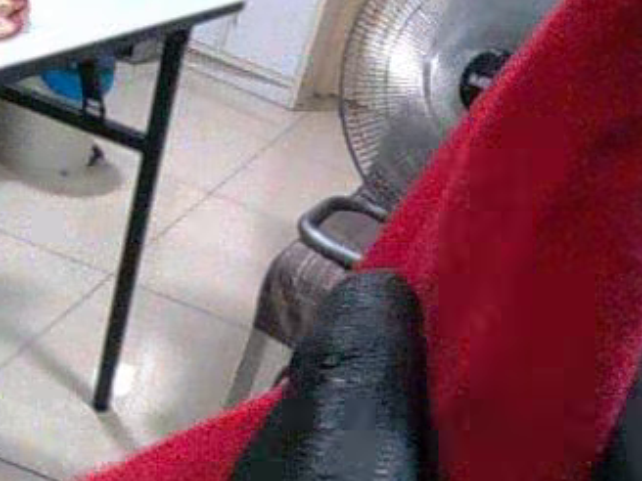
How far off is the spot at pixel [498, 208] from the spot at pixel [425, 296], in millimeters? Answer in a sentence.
A string stretched from the spot at pixel [425, 296] to the spot at pixel [498, 208] would measure 15 mm.
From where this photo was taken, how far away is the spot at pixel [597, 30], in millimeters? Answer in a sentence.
Along the camera's viewing axis, the spot at pixel [597, 30] is 62 mm out.
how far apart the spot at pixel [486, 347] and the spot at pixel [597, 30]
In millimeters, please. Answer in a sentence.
The distance from the spot at pixel [486, 347] to the spot at pixel [597, 30] is 28 mm.
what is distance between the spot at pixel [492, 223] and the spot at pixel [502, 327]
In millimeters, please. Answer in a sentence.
In the real scene, the spot at pixel [492, 223] and the spot at pixel [502, 327] are separated by 10 mm, point to point.
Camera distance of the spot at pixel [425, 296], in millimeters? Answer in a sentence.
The depth at the spot at pixel [425, 296] is 80 mm.
